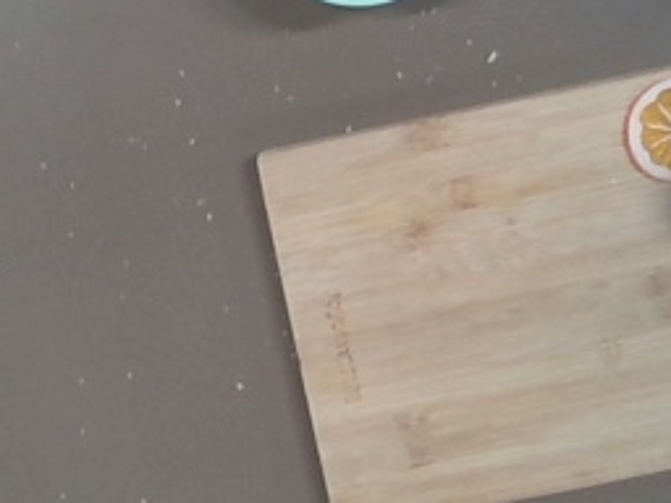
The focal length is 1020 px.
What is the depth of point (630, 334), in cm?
58.9
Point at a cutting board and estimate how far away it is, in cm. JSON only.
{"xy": [507, 339], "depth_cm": 59.0}
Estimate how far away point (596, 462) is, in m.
0.605
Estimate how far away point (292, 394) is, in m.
0.611
